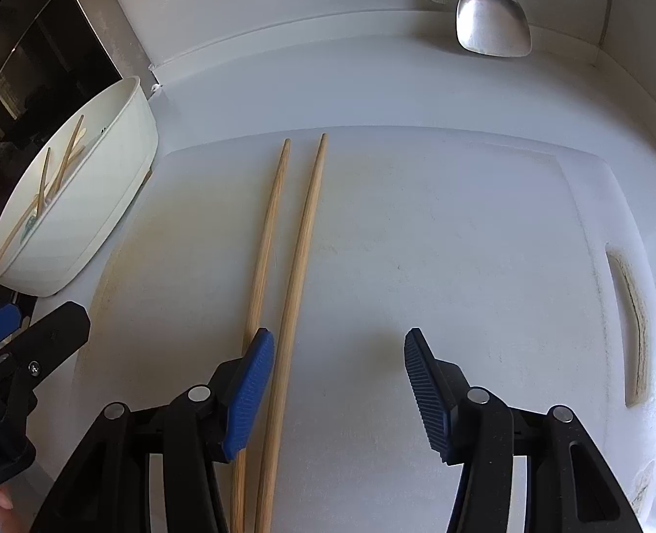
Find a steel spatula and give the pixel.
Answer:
(492,23)

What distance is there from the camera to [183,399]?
0.072m

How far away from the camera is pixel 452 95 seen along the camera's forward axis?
22.1 centimetres

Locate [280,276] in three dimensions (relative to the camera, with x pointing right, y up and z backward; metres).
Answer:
(-0.024, -0.005, -0.153)

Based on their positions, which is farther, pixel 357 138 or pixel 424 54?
pixel 424 54

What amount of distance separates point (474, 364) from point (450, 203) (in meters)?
0.089

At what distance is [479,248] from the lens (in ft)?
0.462

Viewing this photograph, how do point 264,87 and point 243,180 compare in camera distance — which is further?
point 264,87

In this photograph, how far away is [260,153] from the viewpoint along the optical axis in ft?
0.685

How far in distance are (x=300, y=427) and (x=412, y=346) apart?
2.37 inches

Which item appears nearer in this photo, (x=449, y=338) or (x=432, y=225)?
(x=449, y=338)

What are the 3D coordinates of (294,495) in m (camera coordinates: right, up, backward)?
(-0.016, -0.100, -0.102)

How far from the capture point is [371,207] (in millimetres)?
165

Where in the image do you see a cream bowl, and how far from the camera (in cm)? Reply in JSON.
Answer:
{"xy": [108, 199], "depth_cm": 20.3}

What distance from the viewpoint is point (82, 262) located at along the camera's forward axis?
0.673 ft

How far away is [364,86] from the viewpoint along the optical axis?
24.7 centimetres

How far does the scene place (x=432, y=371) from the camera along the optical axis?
86 millimetres

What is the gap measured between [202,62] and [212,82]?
0.326 feet

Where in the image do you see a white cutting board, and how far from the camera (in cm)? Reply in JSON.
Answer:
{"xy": [434, 252], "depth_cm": 14.4}

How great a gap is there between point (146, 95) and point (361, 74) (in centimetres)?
38.3
